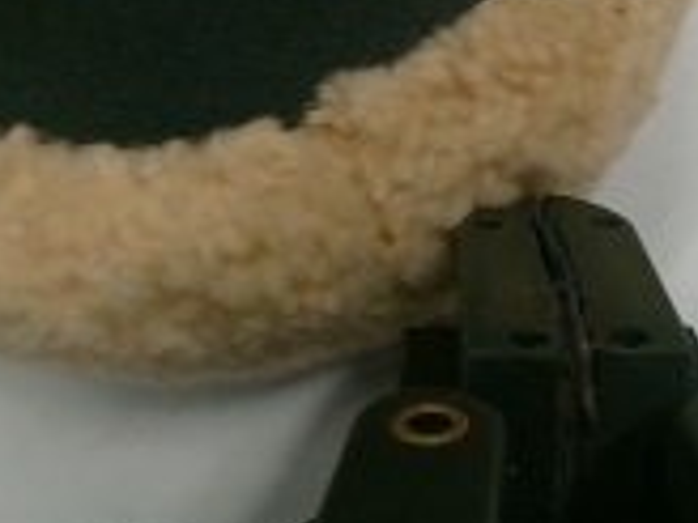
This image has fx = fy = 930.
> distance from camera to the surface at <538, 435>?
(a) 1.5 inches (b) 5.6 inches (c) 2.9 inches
(c)
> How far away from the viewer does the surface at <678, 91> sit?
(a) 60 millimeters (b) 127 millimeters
(b)
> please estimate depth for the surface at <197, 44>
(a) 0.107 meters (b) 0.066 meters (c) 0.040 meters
(a)
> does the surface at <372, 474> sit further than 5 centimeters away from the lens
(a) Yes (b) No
(a)
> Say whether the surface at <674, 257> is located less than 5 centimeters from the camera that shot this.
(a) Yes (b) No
(b)
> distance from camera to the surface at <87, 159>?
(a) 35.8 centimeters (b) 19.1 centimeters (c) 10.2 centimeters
(c)
